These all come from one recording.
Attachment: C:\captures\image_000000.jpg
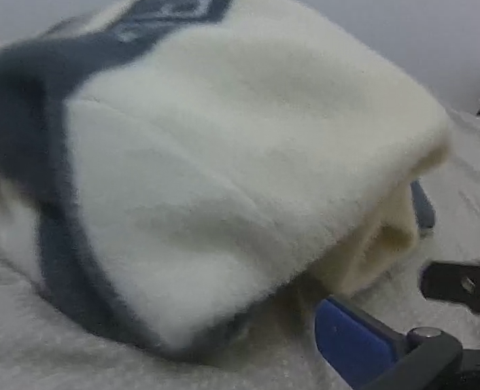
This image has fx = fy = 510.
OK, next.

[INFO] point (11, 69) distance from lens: 27.1cm.
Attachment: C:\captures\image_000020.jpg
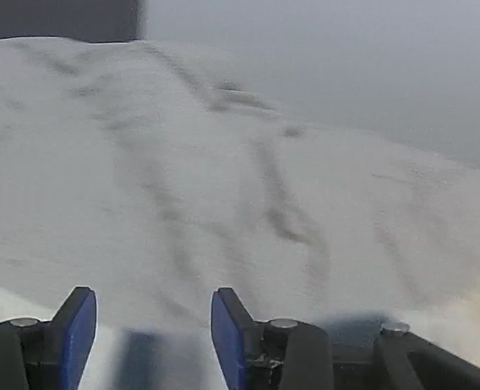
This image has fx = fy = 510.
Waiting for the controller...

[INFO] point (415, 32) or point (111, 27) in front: Point (415, 32).
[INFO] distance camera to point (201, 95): 77.3cm.
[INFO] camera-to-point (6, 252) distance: 45.9cm.
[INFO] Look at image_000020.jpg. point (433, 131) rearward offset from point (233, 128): 50.5cm.
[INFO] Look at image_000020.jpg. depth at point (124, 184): 57.8cm.
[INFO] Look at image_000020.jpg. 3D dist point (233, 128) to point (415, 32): 67.7cm.
